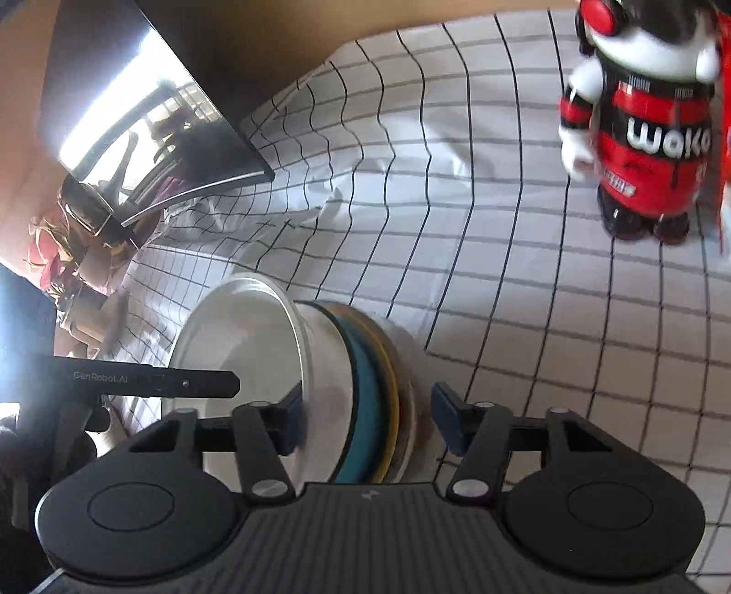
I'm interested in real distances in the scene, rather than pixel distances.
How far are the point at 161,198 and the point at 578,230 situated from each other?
0.692 metres

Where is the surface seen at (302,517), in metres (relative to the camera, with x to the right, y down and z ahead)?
(-0.011, 0.034, 0.048)

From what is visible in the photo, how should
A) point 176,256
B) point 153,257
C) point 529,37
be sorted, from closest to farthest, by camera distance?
point 529,37
point 176,256
point 153,257

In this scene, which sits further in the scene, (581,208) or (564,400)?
(581,208)

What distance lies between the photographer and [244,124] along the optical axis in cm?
40.9

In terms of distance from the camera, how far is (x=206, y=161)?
0.389m

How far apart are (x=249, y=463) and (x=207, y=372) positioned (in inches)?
5.56

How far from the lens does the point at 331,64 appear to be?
30.9cm

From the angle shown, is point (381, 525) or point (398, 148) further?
point (398, 148)

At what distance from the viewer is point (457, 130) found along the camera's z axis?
0.288m

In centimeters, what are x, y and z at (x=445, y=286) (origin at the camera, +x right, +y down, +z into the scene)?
(6.8, -2.1, 30.4)

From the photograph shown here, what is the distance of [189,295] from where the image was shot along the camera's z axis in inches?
17.98

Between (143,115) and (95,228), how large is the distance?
68.6 centimetres

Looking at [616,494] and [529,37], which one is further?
[529,37]

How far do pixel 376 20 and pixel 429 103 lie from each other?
0.105 metres

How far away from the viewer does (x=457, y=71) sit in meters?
0.276

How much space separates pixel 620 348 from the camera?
0.204 meters

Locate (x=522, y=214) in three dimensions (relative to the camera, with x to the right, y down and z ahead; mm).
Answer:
(145, -90, 294)

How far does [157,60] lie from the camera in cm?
23.5

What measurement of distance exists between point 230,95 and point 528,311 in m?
0.477

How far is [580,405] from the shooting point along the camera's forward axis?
204 millimetres

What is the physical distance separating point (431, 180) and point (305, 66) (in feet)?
0.693

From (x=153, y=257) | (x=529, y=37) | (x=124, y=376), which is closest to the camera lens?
(x=124, y=376)
